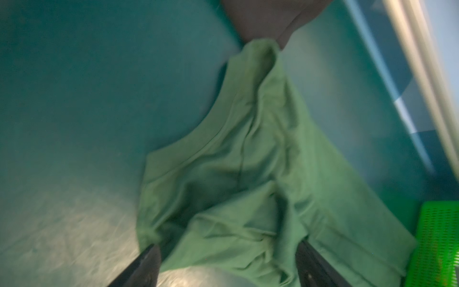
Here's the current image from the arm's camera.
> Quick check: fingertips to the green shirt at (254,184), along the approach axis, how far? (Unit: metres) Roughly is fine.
About 0.12 metres, forward only.
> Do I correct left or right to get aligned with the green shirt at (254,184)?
Right, that's it.
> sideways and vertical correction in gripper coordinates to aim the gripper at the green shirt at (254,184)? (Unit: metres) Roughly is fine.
Move the gripper 0.04 metres right and 0.06 metres down.
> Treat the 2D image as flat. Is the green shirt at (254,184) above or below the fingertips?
The green shirt at (254,184) appears above the fingertips in the 2D image.
